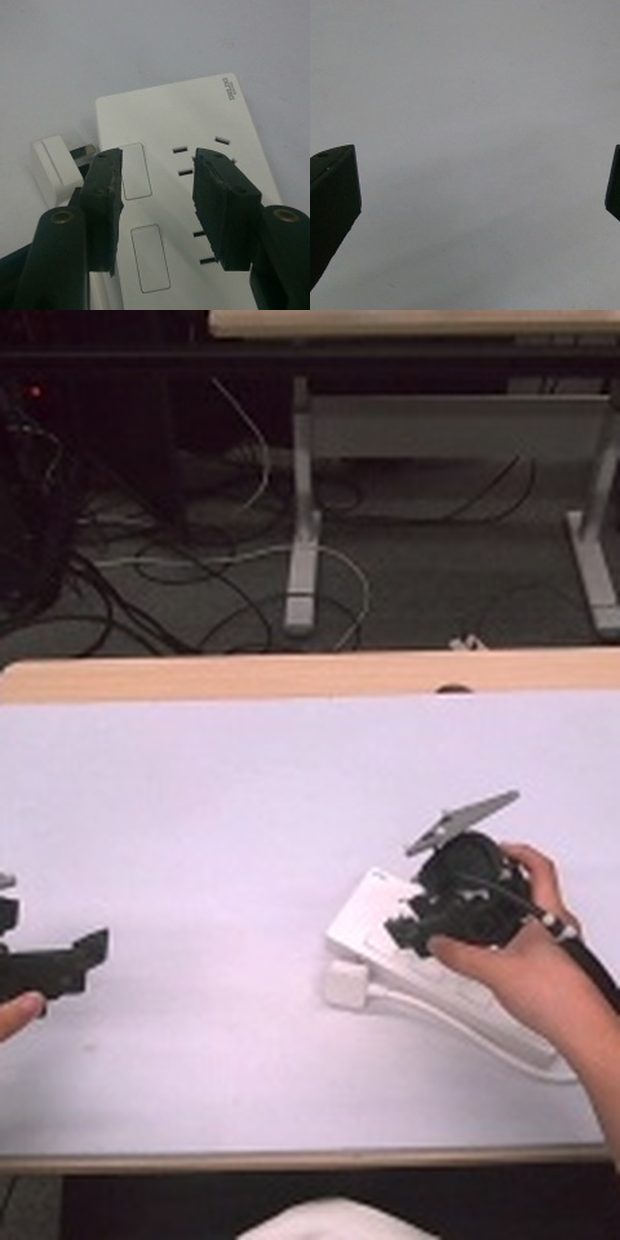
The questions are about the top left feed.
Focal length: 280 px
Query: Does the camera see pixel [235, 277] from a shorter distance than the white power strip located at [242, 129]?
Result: yes
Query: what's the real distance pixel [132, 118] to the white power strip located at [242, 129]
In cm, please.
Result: 6.0 cm
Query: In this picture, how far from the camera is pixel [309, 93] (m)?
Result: 0.190 m
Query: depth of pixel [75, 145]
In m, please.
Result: 0.178 m
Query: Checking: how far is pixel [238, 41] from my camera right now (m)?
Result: 0.204 m
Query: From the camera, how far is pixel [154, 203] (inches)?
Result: 5.6 in
